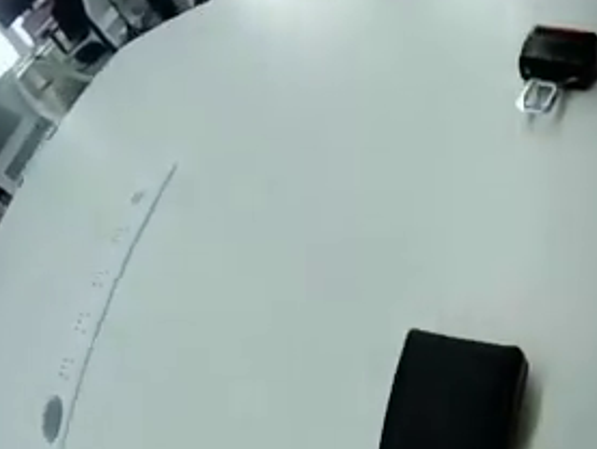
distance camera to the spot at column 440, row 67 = 339 mm
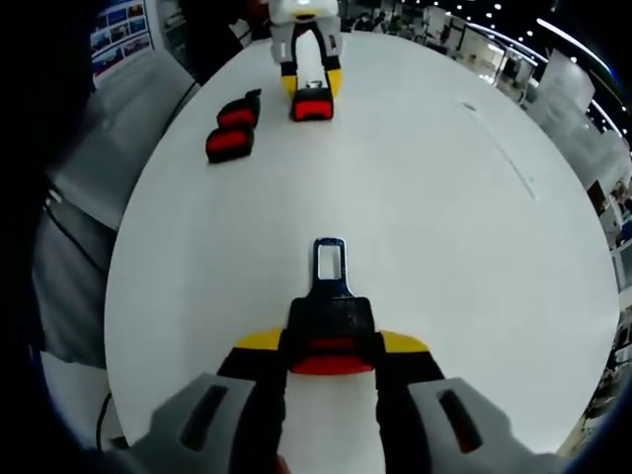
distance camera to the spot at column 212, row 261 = 154 mm
